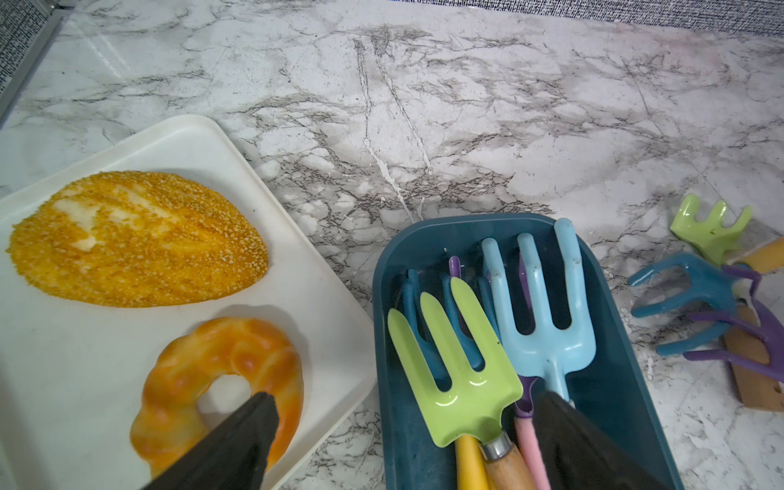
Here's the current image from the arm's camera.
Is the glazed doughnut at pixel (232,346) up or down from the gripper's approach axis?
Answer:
down
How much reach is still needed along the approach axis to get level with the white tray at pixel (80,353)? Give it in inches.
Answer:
3.3 in
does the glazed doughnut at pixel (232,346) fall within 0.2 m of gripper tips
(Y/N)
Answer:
Y
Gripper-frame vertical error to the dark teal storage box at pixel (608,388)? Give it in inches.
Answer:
2.8 in down
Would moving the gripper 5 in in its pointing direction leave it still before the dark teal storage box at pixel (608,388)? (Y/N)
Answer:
N
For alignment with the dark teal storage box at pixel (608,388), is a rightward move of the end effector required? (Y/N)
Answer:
Y
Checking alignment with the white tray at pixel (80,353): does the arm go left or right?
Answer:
left
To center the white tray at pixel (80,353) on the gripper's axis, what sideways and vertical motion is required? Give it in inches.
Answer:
9.2 in left / 2.5 in down
